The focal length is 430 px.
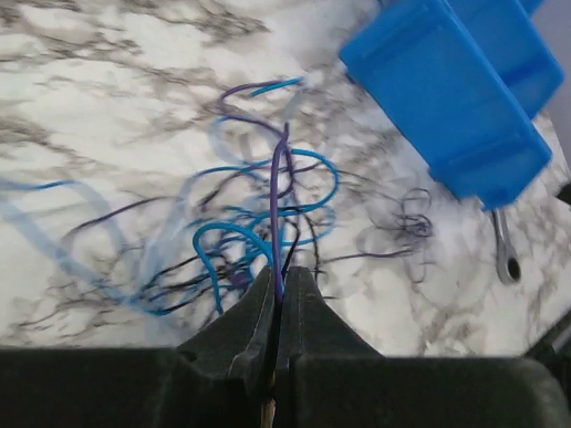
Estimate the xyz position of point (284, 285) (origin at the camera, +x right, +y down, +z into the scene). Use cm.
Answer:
(0.0, 2.0, 12.1)

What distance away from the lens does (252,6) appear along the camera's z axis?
0.369 m

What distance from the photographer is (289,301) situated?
0.350ft

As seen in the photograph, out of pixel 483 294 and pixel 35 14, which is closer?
pixel 35 14

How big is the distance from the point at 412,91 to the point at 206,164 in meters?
0.214

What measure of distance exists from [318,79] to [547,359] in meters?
0.414

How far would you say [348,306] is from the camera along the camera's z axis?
0.341m

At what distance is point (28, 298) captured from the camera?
22.2 centimetres

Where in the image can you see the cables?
[271, 201]

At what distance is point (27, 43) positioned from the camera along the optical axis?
0.838ft

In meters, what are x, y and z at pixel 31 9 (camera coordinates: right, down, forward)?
(-0.149, -0.120, 0.262)

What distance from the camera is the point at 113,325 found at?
9.48 inches

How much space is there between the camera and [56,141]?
25.0 centimetres

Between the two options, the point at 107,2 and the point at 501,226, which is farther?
the point at 501,226

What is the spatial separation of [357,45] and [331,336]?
36.3 cm

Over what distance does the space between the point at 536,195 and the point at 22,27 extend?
61.3 cm

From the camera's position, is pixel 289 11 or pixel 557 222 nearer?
pixel 289 11

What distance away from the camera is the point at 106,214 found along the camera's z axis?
0.838 ft
